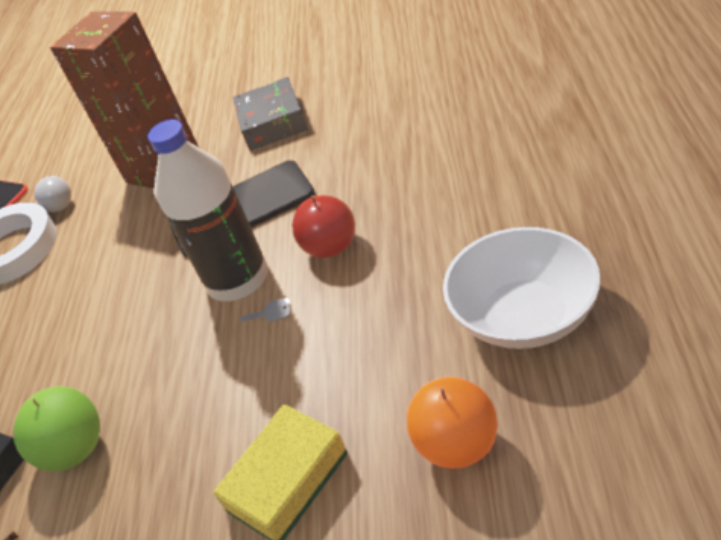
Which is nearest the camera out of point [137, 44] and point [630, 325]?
Point [630, 325]
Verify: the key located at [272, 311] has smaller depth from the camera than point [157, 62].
Yes
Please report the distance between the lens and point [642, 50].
About 90 centimeters
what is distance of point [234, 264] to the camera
About 76 centimeters
